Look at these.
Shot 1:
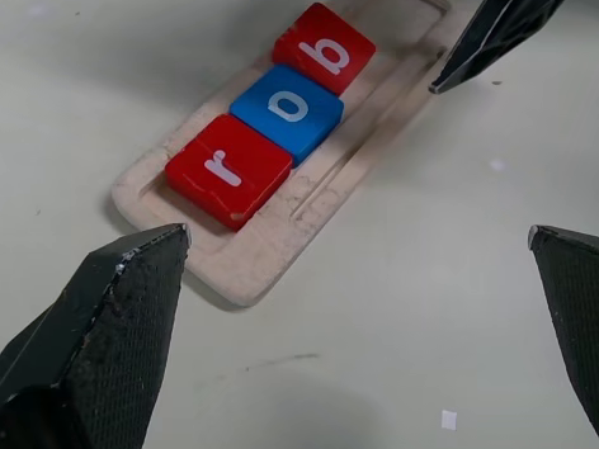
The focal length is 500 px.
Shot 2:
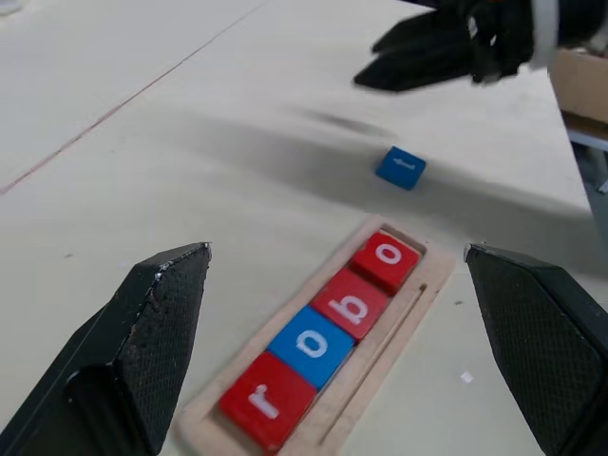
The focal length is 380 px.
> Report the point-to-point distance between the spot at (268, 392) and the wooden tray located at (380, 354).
Roughly 6 cm.
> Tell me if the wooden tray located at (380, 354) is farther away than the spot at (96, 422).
Yes.
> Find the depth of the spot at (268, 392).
Looks like 16 cm.
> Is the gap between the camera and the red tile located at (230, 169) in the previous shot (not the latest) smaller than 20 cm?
Yes.
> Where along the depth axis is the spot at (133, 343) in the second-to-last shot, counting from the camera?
That's 8 cm.
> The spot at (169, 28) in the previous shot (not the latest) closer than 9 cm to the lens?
No.
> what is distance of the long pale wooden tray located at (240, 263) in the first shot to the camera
Maybe 15 cm.
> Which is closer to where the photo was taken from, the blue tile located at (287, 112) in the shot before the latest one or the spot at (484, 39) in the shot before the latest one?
The spot at (484, 39) in the shot before the latest one, I think.
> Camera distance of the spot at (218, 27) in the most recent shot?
That's 40 cm.
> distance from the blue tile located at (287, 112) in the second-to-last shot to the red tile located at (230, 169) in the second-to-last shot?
It's about 3 cm.
